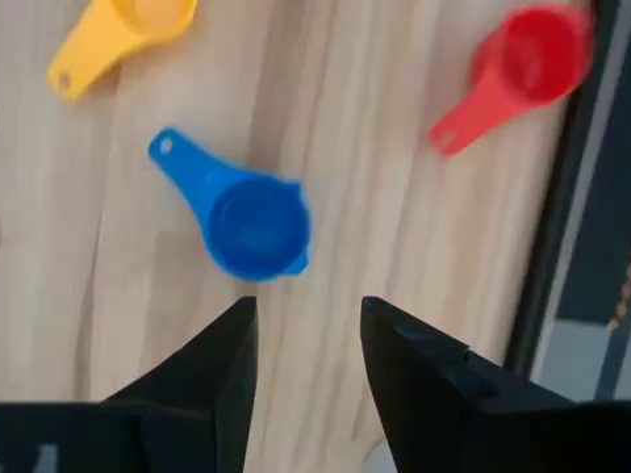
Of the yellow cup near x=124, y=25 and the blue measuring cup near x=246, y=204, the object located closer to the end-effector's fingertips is the blue measuring cup.
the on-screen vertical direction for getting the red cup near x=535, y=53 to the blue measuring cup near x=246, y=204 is down
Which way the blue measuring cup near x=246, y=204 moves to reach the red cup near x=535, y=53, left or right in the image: right.
